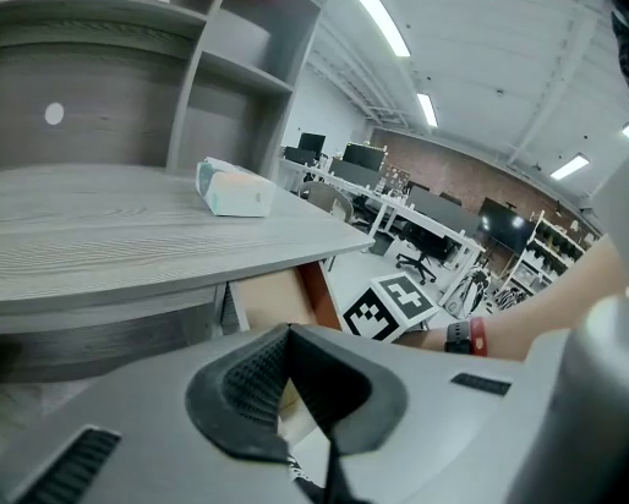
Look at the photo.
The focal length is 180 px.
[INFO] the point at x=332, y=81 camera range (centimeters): 296.1
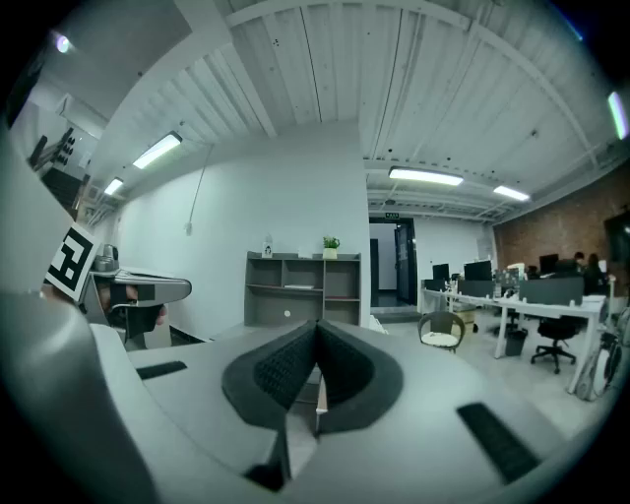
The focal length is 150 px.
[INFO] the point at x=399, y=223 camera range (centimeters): 380.0
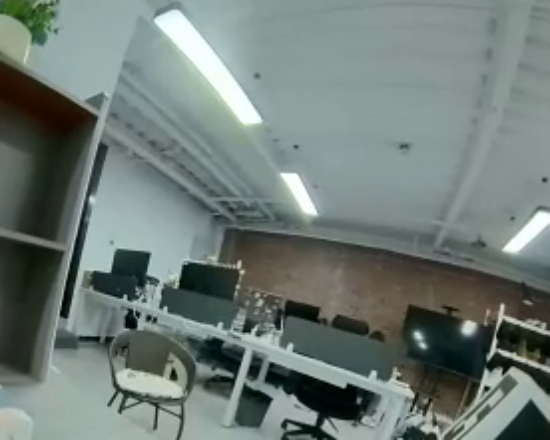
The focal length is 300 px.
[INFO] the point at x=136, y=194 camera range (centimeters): 405.4
